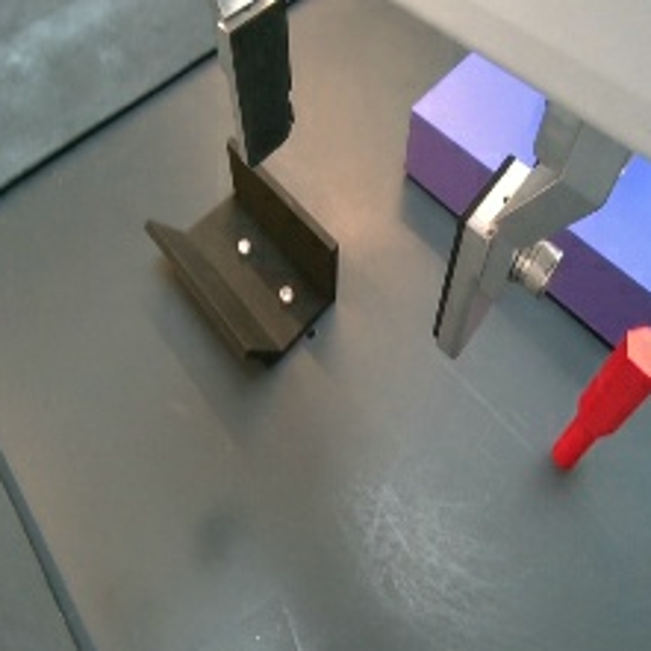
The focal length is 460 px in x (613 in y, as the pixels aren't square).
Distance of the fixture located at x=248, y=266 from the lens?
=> Around 36.5 centimeters.
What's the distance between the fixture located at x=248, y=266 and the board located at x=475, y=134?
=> Around 19.5 centimeters.
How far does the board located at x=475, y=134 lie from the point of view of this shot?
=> Around 35.8 centimeters.
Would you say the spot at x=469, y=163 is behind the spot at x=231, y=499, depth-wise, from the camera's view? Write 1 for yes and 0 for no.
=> 1
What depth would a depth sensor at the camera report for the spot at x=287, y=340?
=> Around 33.6 centimeters.
